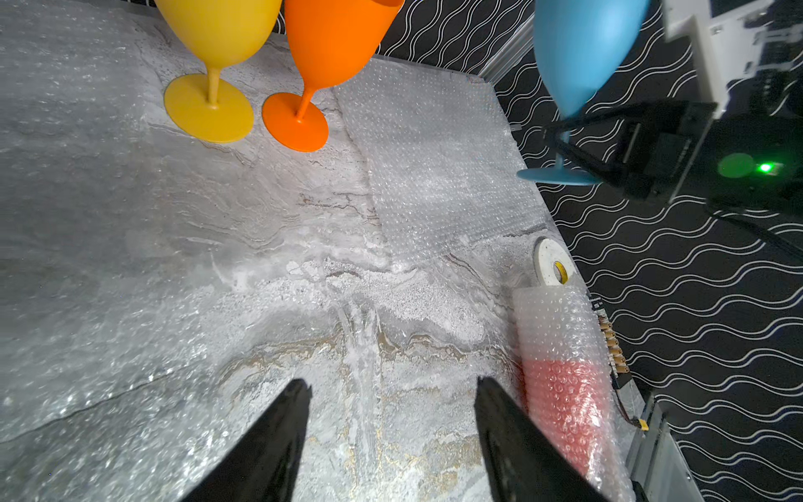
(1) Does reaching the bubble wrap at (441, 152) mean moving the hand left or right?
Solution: Right.
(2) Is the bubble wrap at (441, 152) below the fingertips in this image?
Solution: No.
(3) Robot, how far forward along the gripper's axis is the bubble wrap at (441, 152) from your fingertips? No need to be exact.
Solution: 41 cm.
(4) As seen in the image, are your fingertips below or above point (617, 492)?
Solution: Above.
